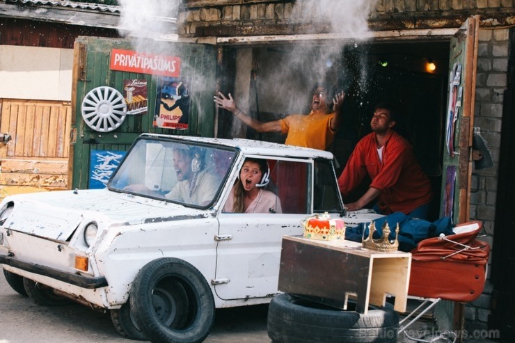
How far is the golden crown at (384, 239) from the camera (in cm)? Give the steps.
Endpoints: (361, 243), (398, 243)
Physical size: about 24.8 cm
Apparent size = 398 - 361 = 37 px
Focal length: about 720 px
Distance from the camera = focal length * physical size / apparent size = 720 * 24.8 / 37 = 482.6 cm
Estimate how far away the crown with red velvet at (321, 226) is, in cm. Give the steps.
Endpoints: (302, 225), (345, 225)
Physical size: about 29.8 cm
Apparent size = 345 - 302 = 43 px
Distance from the camera = focal length * physical size / apparent size = 720 * 29.8 / 43 = 499.0 cm
